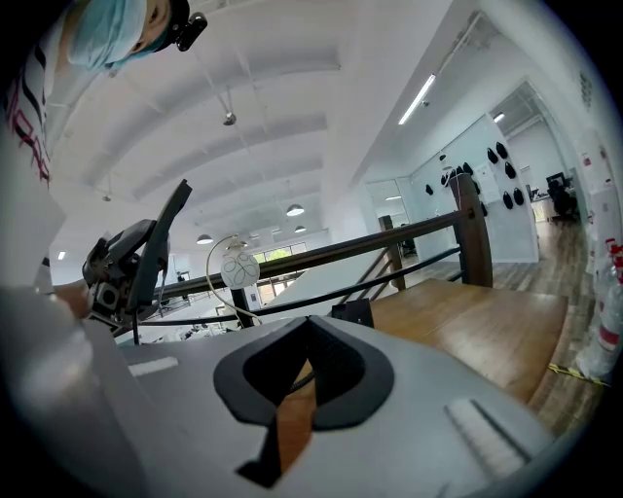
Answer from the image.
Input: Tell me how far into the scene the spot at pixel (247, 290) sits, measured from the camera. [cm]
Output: around 669.6 cm
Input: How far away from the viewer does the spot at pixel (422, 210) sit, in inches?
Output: around 127.7 in
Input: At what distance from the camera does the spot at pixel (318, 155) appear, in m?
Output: around 3.914 m
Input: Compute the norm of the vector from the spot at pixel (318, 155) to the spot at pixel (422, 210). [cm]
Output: around 328.0 cm
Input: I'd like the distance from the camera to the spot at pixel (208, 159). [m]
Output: around 2.928 m
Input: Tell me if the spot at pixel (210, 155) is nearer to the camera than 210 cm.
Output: no
